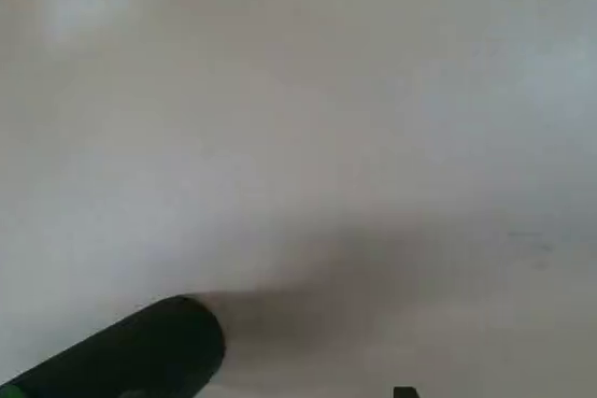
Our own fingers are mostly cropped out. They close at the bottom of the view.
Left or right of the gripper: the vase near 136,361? Left, no doubt.
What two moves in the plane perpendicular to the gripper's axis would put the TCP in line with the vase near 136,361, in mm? The gripper should go 111 mm to the left and 49 mm down.
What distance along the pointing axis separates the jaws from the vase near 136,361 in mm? 144 mm along the approach axis.
